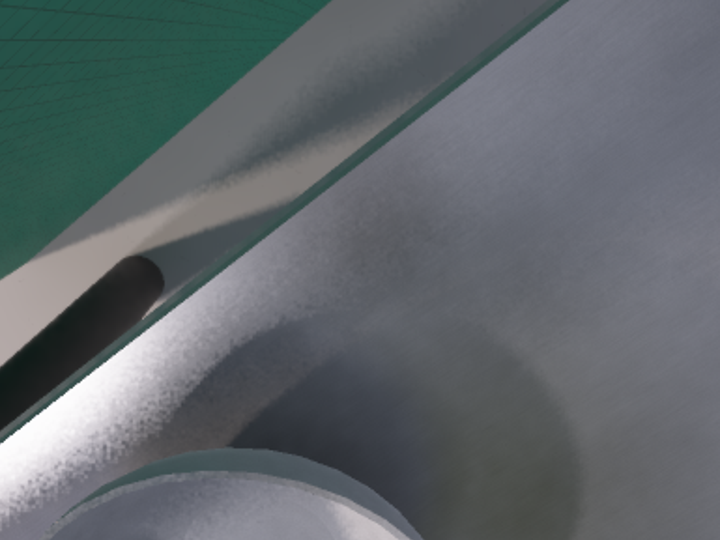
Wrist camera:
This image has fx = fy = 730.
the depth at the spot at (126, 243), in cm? 123.2 centimeters
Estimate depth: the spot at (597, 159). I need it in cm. 28.2 centimeters
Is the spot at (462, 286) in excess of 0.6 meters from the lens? nope
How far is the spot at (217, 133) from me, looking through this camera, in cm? 117.8 centimeters
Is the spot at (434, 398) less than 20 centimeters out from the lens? nope
